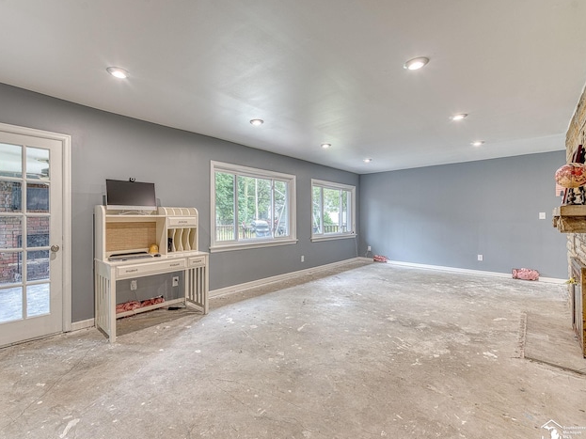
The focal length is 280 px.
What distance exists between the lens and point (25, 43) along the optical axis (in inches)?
80.3

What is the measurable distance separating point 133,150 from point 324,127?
8.18 feet

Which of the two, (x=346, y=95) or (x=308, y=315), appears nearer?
(x=346, y=95)

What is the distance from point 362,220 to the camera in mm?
7870

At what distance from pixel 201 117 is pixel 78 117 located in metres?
1.29

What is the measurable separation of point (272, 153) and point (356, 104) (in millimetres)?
2503

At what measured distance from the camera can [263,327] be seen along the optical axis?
3.13 meters

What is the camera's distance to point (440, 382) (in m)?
2.09

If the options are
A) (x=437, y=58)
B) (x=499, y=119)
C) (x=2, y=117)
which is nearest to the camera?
(x=437, y=58)

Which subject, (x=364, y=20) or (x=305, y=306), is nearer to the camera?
(x=364, y=20)

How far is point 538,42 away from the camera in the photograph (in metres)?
1.97

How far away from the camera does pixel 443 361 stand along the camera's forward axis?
2.39 meters

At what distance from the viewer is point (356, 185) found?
780 centimetres

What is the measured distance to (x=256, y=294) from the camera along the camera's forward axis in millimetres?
4460

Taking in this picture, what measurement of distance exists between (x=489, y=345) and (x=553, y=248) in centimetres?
398

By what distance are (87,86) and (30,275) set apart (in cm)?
193

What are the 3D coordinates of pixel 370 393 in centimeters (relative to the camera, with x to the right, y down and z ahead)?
(54, 122, 197)

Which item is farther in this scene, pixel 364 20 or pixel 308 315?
pixel 308 315

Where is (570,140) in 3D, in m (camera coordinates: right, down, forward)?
(3.67, -1.04, 3.68)

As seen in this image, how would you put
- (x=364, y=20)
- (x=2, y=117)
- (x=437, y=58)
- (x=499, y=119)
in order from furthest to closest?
(x=499, y=119)
(x=2, y=117)
(x=437, y=58)
(x=364, y=20)

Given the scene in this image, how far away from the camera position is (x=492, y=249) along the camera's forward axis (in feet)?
19.2

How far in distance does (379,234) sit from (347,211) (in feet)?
3.50

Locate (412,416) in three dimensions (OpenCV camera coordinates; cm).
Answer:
(74, 123, 174)
